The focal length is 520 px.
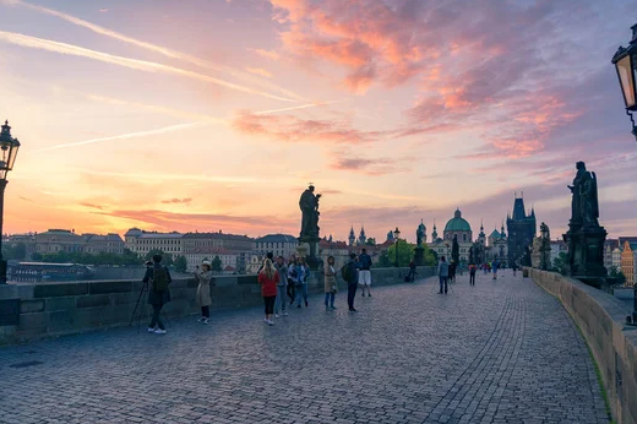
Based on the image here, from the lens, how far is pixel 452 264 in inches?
1438

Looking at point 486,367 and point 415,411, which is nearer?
point 415,411

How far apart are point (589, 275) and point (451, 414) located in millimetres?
19281

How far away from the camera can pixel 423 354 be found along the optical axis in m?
8.77

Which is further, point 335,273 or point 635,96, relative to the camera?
point 335,273

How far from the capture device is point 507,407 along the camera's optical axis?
5.84 m

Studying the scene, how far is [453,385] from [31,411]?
502 centimetres

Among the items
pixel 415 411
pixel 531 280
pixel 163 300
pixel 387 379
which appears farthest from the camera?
pixel 531 280

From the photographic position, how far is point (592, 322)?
8442mm

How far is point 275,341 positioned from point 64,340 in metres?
4.23

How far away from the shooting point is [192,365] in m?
7.91

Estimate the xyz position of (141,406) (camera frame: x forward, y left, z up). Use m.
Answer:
(5.79, 1.98, -2.18)

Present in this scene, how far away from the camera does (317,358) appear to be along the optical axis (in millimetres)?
8428

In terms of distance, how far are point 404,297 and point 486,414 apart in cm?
1613

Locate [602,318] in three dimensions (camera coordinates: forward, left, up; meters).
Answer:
(6.68, -3.63, -1.36)

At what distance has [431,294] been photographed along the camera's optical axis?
75.7ft

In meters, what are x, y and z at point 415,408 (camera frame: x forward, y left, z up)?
(5.75, -1.08, -2.18)

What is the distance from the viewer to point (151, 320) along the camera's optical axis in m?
12.3

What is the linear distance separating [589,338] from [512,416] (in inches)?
182

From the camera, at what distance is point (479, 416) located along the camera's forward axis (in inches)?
218

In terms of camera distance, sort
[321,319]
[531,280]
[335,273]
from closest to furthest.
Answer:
[321,319] < [335,273] < [531,280]

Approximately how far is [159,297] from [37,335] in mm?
2466

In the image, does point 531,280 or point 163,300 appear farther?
point 531,280
